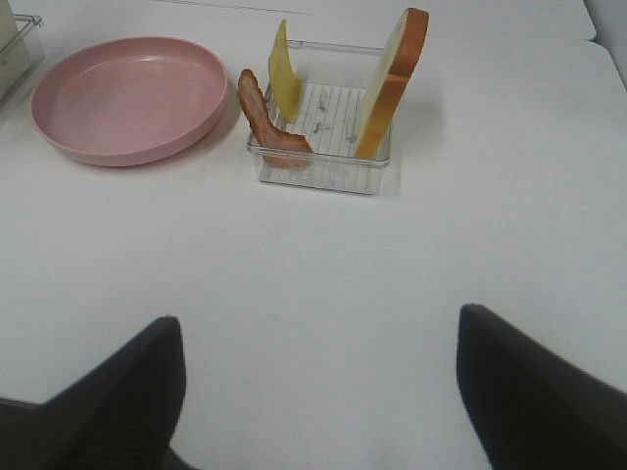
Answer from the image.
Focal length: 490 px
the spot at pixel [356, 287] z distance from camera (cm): 40.9
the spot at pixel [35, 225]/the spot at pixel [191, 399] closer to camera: spot at pixel [191, 399]
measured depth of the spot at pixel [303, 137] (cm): 46.9
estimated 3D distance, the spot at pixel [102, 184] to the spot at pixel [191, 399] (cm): 24.0
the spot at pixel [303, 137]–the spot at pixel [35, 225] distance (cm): 25.6
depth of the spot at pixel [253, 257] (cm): 42.7
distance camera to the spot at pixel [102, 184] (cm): 48.0
